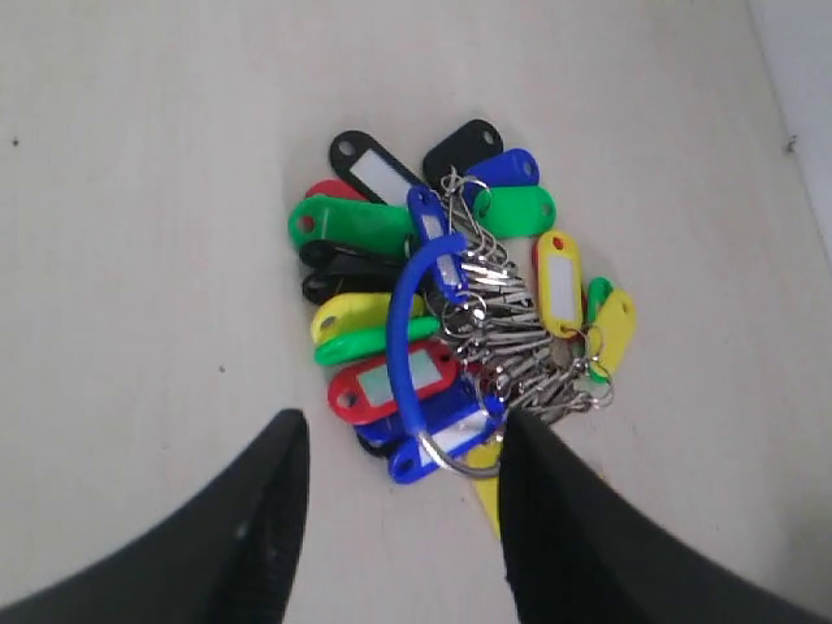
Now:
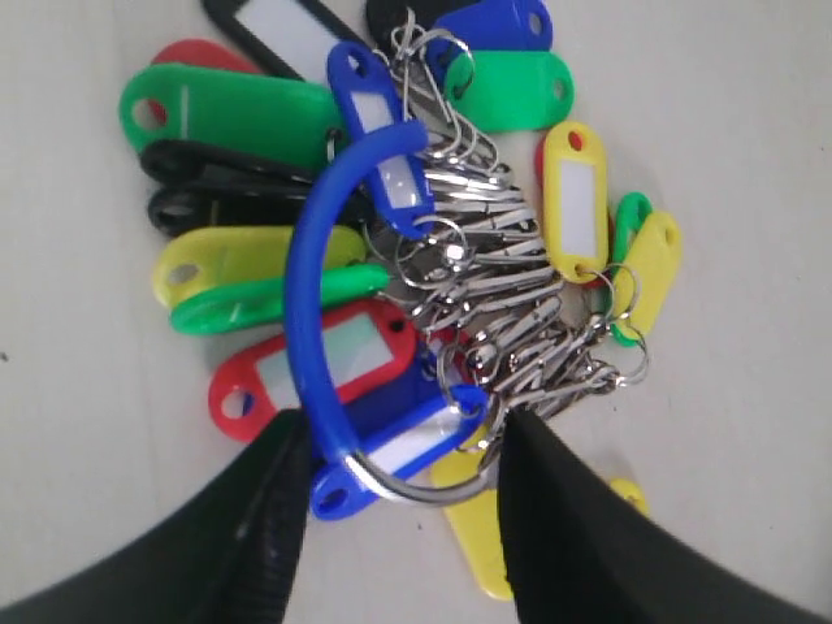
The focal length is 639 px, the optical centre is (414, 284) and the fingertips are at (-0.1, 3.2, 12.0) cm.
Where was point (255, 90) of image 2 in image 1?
[365, 211]
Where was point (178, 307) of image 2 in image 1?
[324, 343]
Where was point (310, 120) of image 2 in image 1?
[395, 229]
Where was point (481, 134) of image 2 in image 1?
[497, 242]
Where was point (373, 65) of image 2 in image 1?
[431, 199]
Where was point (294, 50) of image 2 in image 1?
[383, 188]
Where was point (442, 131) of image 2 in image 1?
[473, 240]
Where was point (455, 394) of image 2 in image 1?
[485, 402]
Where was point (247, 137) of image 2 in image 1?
[359, 239]
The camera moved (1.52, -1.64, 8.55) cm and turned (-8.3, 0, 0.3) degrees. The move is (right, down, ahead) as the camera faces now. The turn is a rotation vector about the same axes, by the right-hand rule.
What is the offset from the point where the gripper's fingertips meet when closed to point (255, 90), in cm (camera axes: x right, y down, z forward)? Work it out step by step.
In image 1: (365, 211)
Lens distortion: small
With the camera's turn undone = (365, 211) rotated by (8.3, 0, -0.3) degrees = (363, 115)
Shift in x = 363 - 255 = 108 px
Pixels from centre = 363 - 414 = -51 px
Depth = (focal length × move right - pixels from centre × move ahead) / shift = (639 × 1.52 - (-51) × 8.55) / 108 = (971.28 - (-436.05)) / 108 = 1407.33 / 108 = 13.0 cm
Right of the camera = (x - centre x) × depth / focal length = (255 - 414) × 13.0 / 639 = -3.2 cm
Down from the camera = (y - centre y) × depth / focal length = (90 - 284) × 13.0 / 639 = -3.9 cm
From the fingertips = (right, down, depth) - fingertips = (-3.2, -3.9, 13.0) - (-0.1, 3.2, 12.0) = (-3.1, -7.1, 1.0) cm
Would the fingertips close on that exact spot? no
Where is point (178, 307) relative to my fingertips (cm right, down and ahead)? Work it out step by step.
In image 1: (324, 343)
Lens distortion: small
With the camera's turn undone = (324, 343) rotated by (8.3, 0, -0.3) degrees = (324, 251)
Shift in x = 324 - 178 = 146 px
Pixels from centre = 324 - 414 = -90 px
Depth = (focal length × move right - pixels from centre × move ahead) / shift = (639 × 1.52 - (-90) × 8.55) / 146 = (971.28 - (-769.5)) / 146 = 1740.78 / 146 = 11.9 cm
Right of the camera = (x - centre x) × depth / focal length = (178 - 414) × 11.9 / 639 = -4.4 cm
Down from the camera = (y - centre y) × depth / focal length = (307 - 284) × 11.9 / 639 = 0.4 cm
From the fingertips = (right, down, depth) - fingertips = (-4.4, 0.4, 11.9) - (-0.1, 3.2, 12.0) = (-4.3, -2.8, -0.1) cm
Would the fingertips close on that exact spot? no
